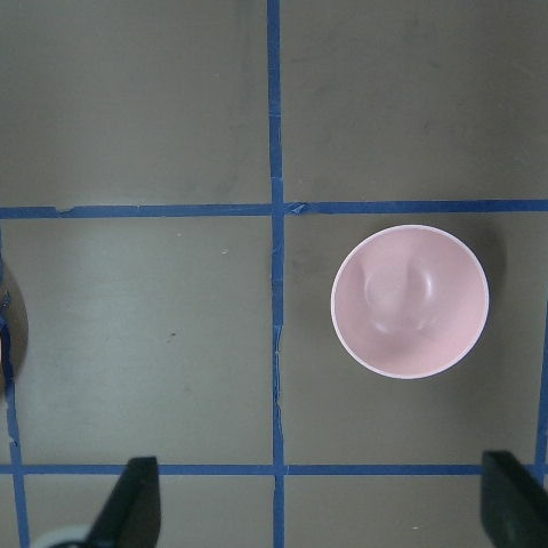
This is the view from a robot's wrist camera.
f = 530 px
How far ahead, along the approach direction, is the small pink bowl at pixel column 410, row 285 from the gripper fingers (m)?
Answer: 0.292 m
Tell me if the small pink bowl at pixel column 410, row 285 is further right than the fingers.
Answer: yes
